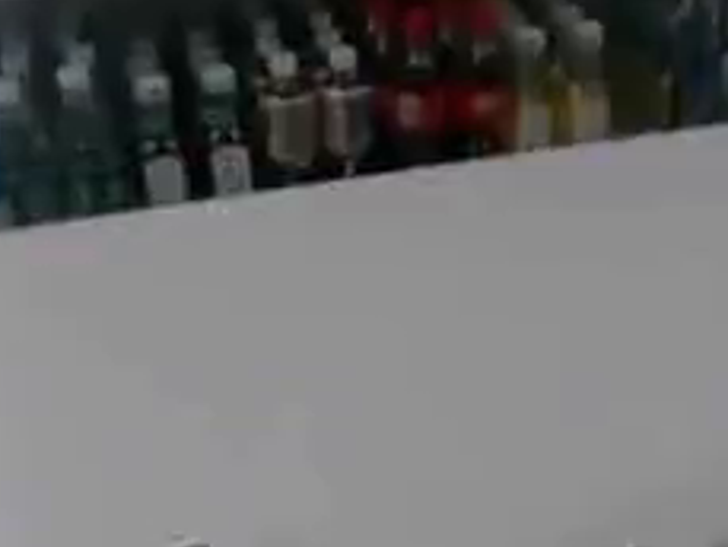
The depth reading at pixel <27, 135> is 112.3cm.
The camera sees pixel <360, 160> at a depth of 124.4cm.
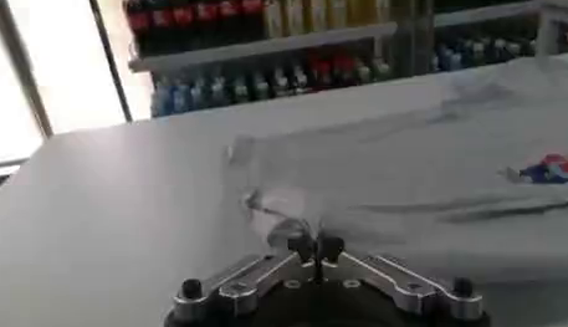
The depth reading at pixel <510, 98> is 53.1cm.
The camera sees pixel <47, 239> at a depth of 39.4cm.
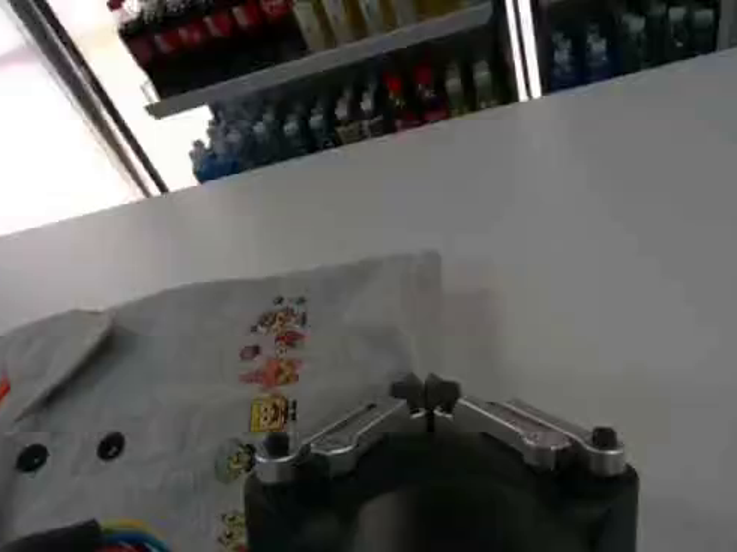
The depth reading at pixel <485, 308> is 27.1cm.
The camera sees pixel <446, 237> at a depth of 33.3cm.
